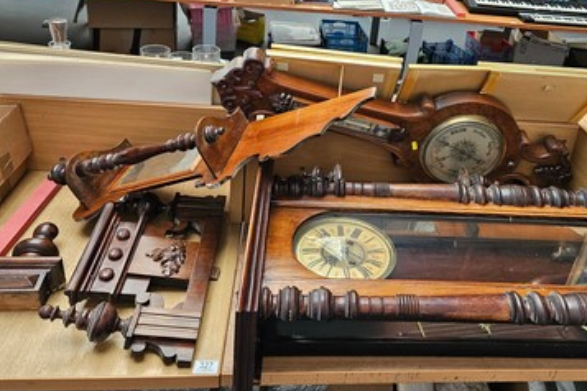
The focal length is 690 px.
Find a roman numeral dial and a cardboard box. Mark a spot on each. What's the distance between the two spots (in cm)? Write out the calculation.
Roman numeral dial: at (344, 248), depth ~ 144.3 cm
Cardboard box: at (130, 22), depth ~ 314.5 cm
Difference in the image plane ~ 120.4 cm
Depth difference = 314.5 - 144.3 = 170.2 cm
Straight-line distance = sqrt(difference in the image plane**2 + depth difference**2) = sqrt(120.4**2 + 170.2**2) = 208.5 cm
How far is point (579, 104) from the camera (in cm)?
171.5
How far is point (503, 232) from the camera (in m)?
1.54
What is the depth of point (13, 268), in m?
1.41
